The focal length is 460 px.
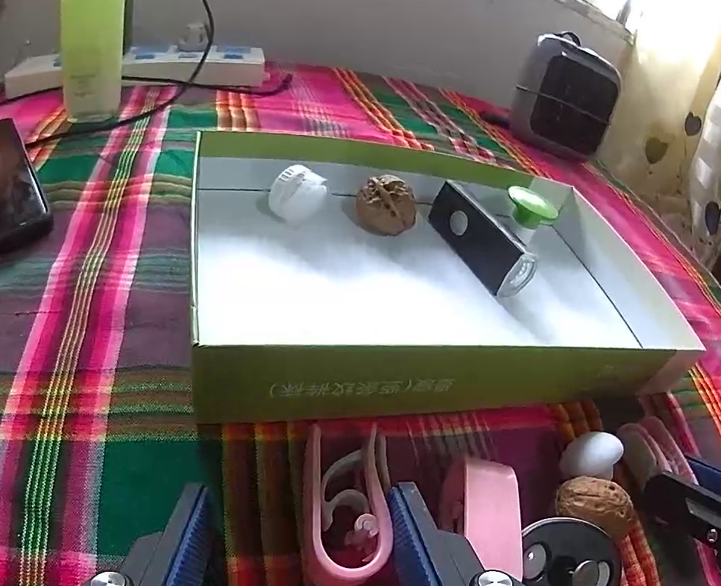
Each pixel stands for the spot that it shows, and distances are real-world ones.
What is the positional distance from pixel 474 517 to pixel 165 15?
2.042ft

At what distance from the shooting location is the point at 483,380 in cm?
15.0

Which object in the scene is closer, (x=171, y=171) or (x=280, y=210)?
(x=280, y=210)

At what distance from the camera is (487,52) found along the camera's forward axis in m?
0.618

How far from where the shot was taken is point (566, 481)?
5.23 inches

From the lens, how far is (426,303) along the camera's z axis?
203mm

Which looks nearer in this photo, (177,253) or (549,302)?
(177,253)

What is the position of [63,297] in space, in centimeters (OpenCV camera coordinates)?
(-11.7, -0.3, 15.6)

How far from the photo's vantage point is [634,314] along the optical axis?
0.240 meters

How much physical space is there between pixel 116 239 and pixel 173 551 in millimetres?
157

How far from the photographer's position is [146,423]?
12.7cm

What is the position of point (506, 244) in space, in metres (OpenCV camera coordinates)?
(0.070, -0.025, 0.213)

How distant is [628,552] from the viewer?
0.440 ft

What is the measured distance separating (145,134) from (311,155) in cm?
13.0

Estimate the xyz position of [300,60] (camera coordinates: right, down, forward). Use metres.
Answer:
(-0.070, -0.322, 0.571)

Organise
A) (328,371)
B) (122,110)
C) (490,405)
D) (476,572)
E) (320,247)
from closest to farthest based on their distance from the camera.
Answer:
1. (476,572)
2. (328,371)
3. (490,405)
4. (320,247)
5. (122,110)

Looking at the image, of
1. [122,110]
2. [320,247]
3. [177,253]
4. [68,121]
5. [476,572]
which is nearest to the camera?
[476,572]

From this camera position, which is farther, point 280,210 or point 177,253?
point 280,210

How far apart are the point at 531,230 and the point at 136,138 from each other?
0.837 ft

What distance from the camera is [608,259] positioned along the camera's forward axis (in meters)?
0.261

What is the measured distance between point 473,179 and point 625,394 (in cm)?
14.9

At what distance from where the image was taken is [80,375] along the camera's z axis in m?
0.133

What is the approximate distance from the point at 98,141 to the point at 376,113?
0.240m
